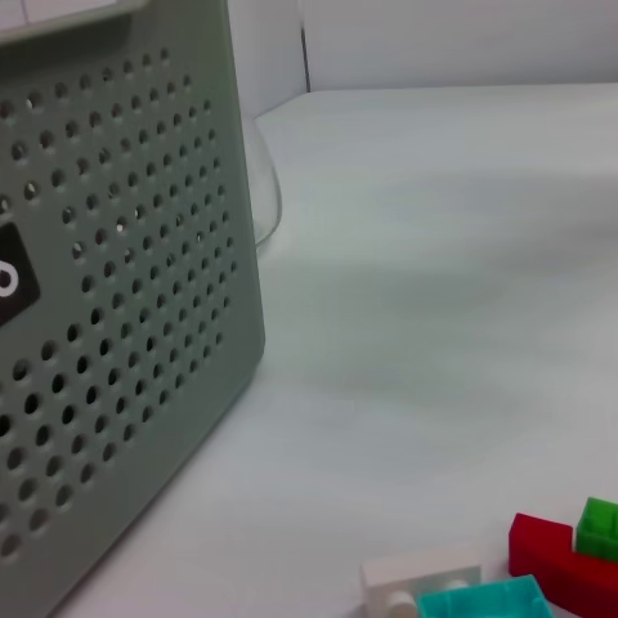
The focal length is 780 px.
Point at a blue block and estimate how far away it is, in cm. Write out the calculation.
Position in the image: (513, 598)
Endpoints: (422, 596), (542, 596)
Span in the image = 542 - 422 = 120 px
Actual span ≈ 3.0 cm
Depth = focal length · actual span / span in the image = 780 · 3.0 / 120 = 19.5 cm
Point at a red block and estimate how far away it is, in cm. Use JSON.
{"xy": [590, 586], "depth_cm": 20.9}
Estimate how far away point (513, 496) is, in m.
0.258
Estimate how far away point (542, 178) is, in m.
0.530
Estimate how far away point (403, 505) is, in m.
0.261
